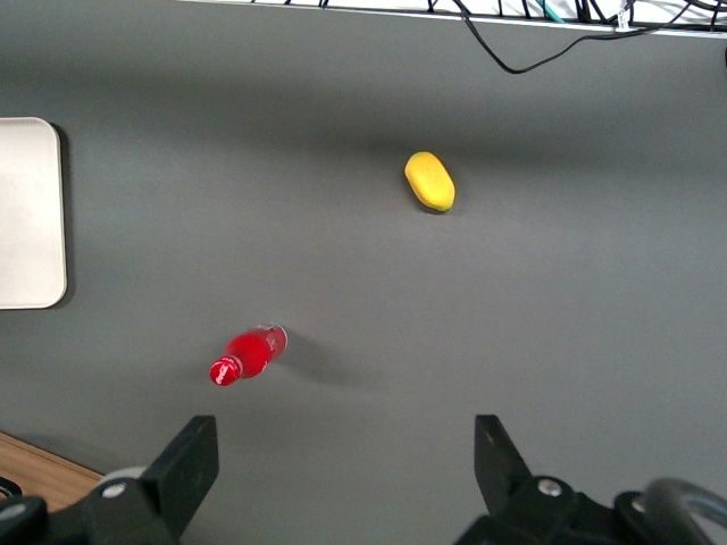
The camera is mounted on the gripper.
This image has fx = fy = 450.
Pixel (x=134, y=395) and pixel (x=292, y=85): distance? (Unit: inches)
19.5 inches
How far are pixel (x=446, y=93) and pixel (x=267, y=100) from each other? (Unit: inches)
9.7 inches
Pixel (x=267, y=100) — depth? (Unit: inches)
24.5 inches
Tell me how far it is between pixel (x=402, y=200) and pixel (x=182, y=319). (Unit: inches)
14.0 inches
